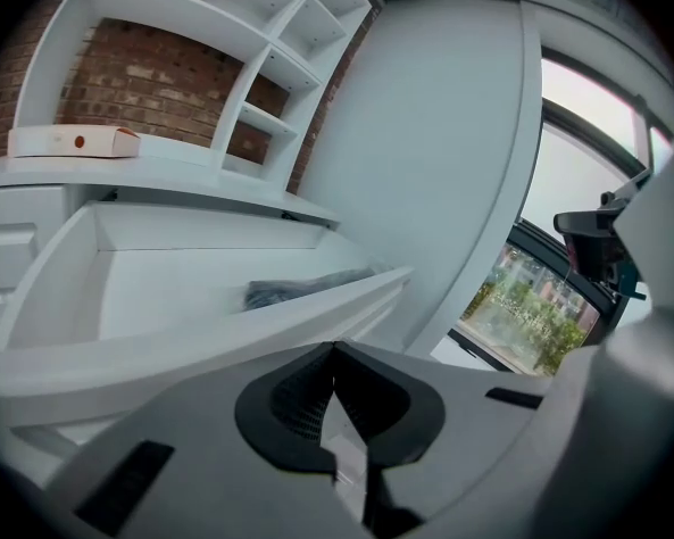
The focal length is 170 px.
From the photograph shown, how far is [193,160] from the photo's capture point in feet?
1.606

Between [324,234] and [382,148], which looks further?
[382,148]

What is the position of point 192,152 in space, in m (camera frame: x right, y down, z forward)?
(-0.577, -0.463, 0.471)

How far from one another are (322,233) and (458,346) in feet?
3.263

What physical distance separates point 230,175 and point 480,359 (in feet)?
4.870

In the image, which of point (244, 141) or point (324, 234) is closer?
point (324, 234)

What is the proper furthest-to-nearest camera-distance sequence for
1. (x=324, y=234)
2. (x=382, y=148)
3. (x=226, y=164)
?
(x=382, y=148) → (x=226, y=164) → (x=324, y=234)

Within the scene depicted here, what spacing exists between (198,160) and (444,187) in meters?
1.019

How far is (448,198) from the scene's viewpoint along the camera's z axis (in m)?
0.592

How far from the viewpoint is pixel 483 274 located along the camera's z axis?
1.770ft

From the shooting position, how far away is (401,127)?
0.645m

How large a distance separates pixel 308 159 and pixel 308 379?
1.217 m

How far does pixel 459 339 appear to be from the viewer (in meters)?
0.844

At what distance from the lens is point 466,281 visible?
57.9 cm

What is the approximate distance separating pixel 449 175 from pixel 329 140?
0.726m

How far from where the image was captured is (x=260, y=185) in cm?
50.1

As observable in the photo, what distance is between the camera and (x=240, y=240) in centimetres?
33.8

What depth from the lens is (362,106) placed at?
0.737 m

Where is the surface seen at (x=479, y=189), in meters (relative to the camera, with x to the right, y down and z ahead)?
(0.554, -0.304, 0.517)

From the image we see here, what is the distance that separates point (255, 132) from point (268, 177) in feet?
0.946

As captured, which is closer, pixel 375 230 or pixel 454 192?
pixel 454 192

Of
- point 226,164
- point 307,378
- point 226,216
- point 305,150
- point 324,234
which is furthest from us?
point 305,150

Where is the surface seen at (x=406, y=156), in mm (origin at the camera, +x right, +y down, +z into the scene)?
(319, -511, 661)
